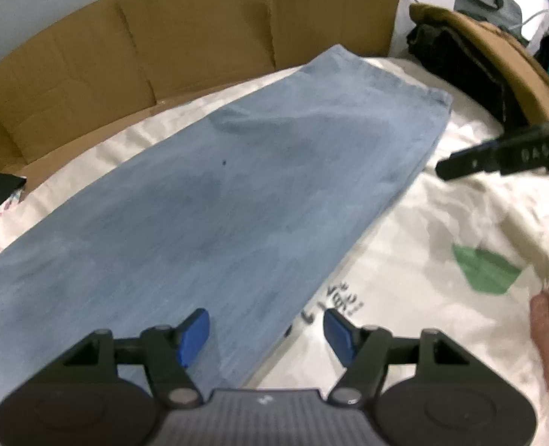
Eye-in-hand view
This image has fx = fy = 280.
d(pixel 477,257, pixel 324,300) (inches): 5
distance camera to pixel 477,257 (inches): 7
pixel 161,63 minus pixel 182,275 depth (inches): 7
pixel 324,83 vs pixel 324,300 closest: pixel 324,300
